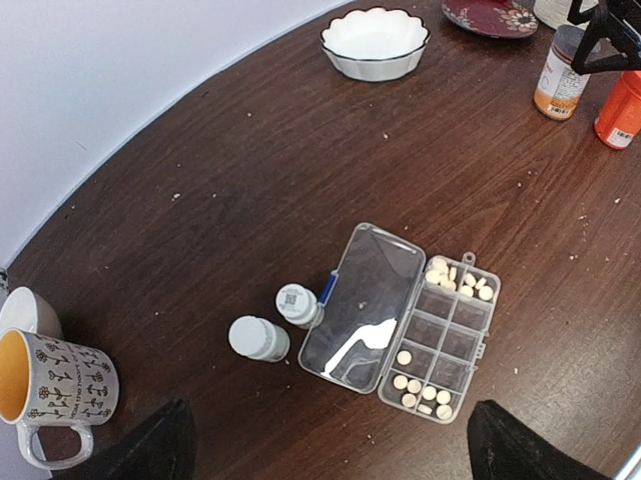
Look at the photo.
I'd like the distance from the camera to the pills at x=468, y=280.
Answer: 27.0 centimeters
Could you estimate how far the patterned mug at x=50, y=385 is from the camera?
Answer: 20.1 centimeters
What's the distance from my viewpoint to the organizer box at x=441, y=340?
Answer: 25.5 centimeters
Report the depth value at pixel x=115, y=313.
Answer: 32.8 centimeters
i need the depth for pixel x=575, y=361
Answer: 23.0 centimeters
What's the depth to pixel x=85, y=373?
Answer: 24.8 centimeters
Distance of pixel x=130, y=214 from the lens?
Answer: 37.8 centimeters
